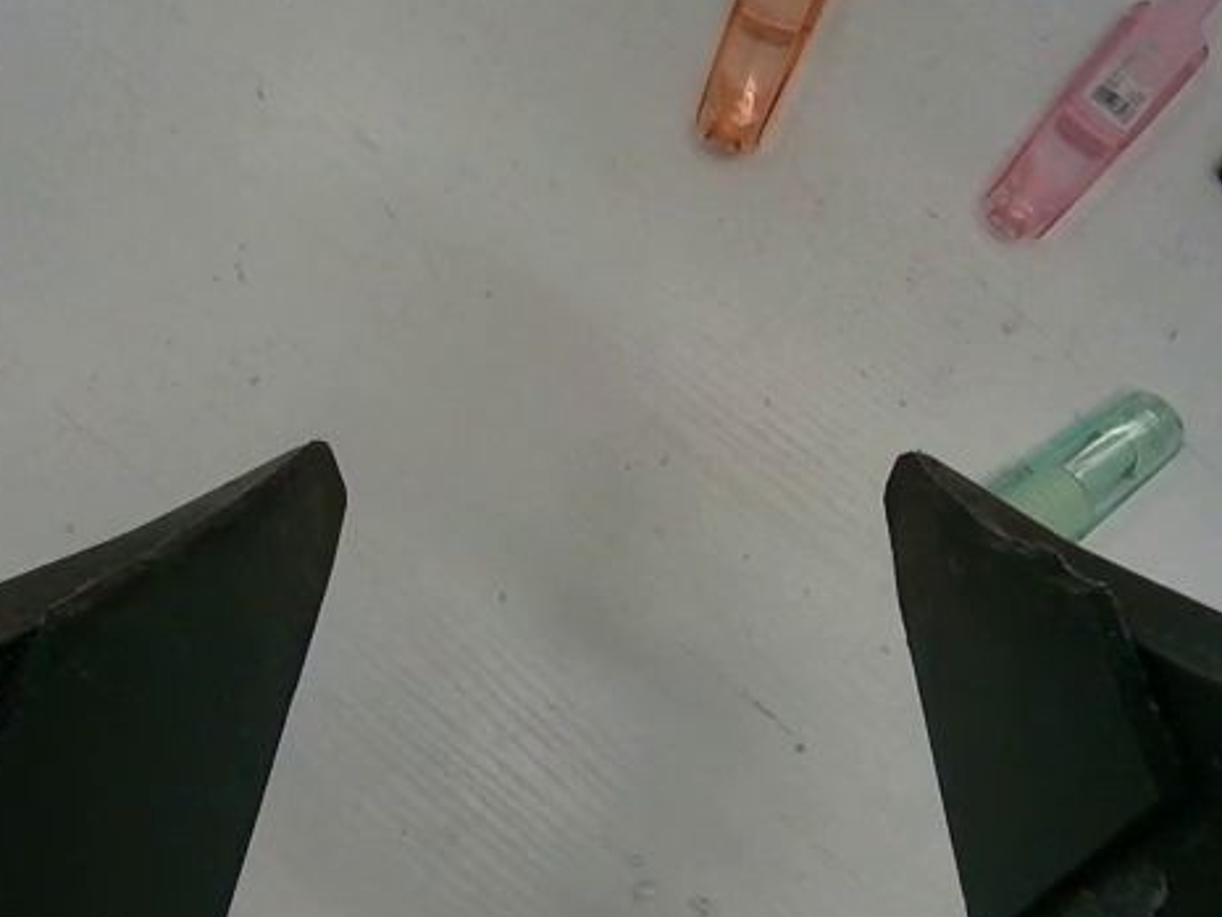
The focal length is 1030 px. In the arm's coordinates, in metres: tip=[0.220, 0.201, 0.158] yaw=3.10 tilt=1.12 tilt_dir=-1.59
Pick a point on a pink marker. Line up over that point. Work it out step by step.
Pink marker: at (1154, 48)
Where the gripper would land: (646, 537)
Gap right in the picture ≈ 0.147 m
Gap up in the picture ≈ 0.141 m
Picture right, in the arm's axes = (cos(yaw), sin(yaw)) = (cos(3.10), sin(3.10)) = (-0.999, 0.042)
Picture up, in the arm's axes = (-sin(yaw), cos(yaw)) = (-0.042, -0.999)
Move = gap right × picture right + gap up × picture up = 0.147 × (-0.999, 0.042) + 0.141 × (-0.042, -0.999) = (-0.153, -0.135) m
Goal = tip + move = (0.220, 0.201) + (-0.153, -0.135) = (0.067, 0.066) m
Distance to move = √((-0.153)² + (-0.135)²) = 0.204 m
Lined up to begin with (within 0.02 m)? 0.204 ≥ 0.02, so no
